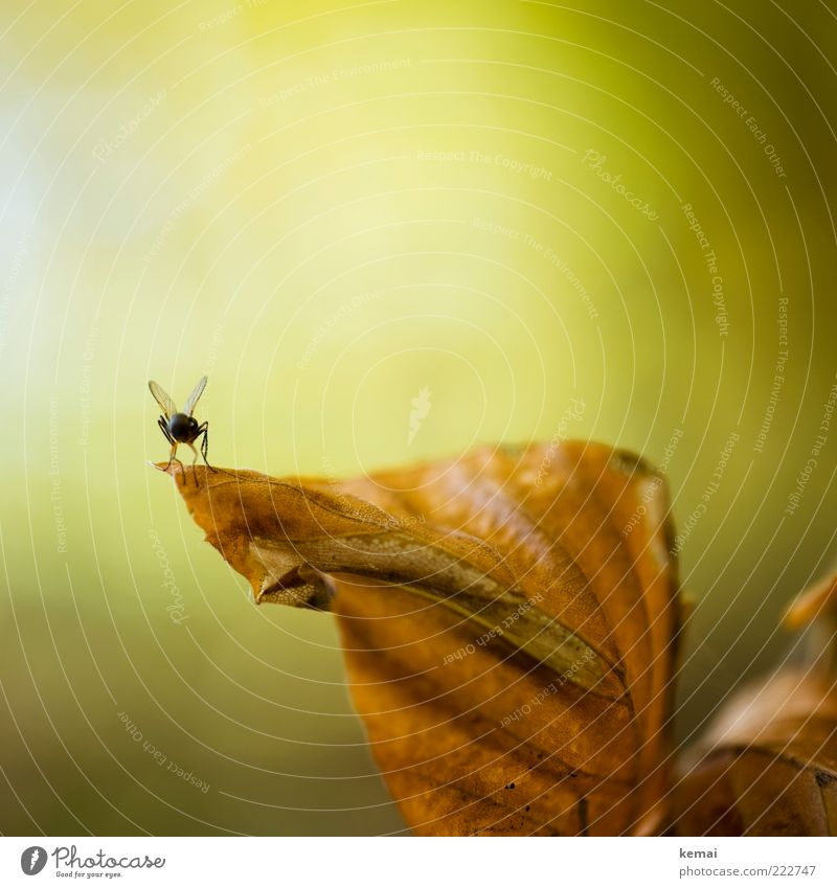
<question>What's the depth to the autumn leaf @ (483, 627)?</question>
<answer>9.5 centimeters</answer>
